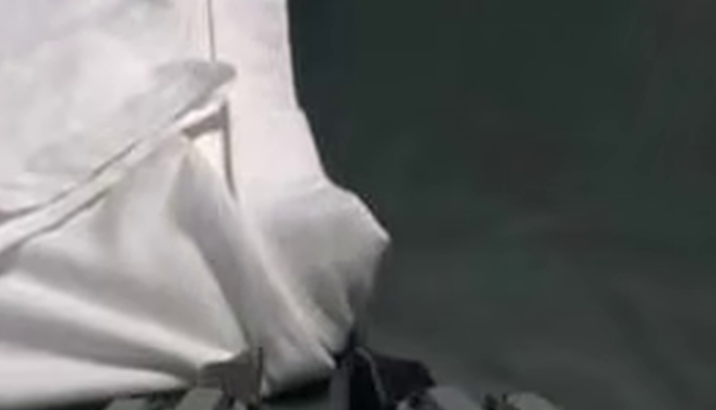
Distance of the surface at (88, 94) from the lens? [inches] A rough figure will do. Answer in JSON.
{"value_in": 12}

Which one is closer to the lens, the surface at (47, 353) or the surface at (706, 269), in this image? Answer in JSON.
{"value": "surface at (47, 353)"}

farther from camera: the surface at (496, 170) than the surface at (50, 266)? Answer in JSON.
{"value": true}

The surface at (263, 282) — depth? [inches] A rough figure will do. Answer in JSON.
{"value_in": 10}

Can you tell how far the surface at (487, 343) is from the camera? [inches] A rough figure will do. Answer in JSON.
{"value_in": 10}

